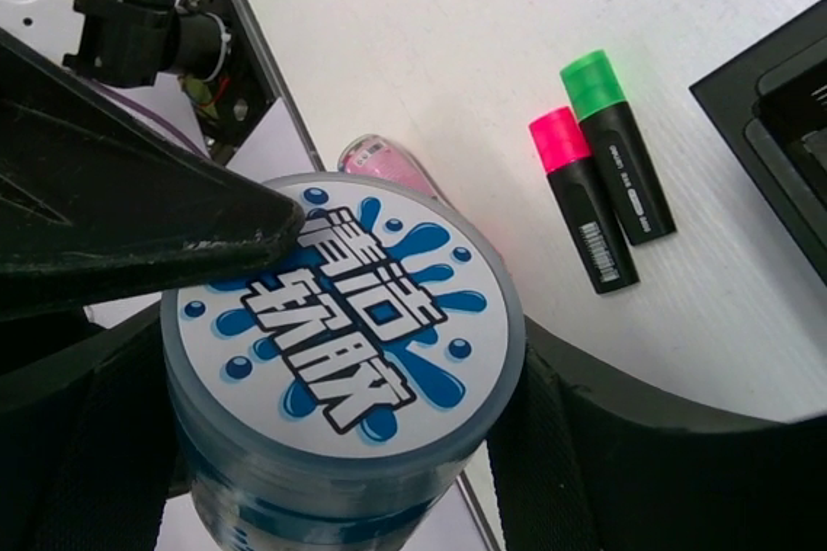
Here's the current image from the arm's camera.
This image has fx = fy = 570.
how big is the pink-capped black marker @ 557,135 lengthwise
Options: 9.9 inches | 6.3 inches | 4.1 inches | 2.6 inches
Answer: 4.1 inches
open gripper how much for the pink-capped black marker @ 557,135 in inches?
Answer: 1.0 inches
Need depth of the pink-capped black marker @ 557,135 from the camera.
Options: 12.5 inches | 7.6 inches
Answer: 12.5 inches
